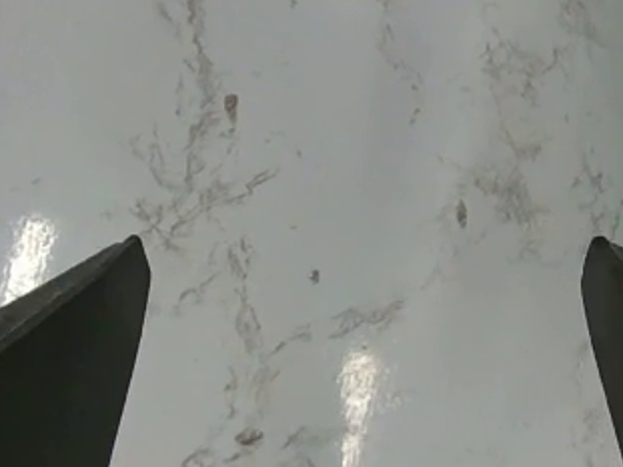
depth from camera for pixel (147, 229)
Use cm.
about 39.5 cm
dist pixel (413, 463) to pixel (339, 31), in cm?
about 22.0 cm
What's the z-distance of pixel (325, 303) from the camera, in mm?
about 396 mm
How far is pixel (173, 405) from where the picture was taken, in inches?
about 15.5 in
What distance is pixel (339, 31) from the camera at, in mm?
about 396 mm
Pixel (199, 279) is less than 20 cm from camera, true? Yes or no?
no
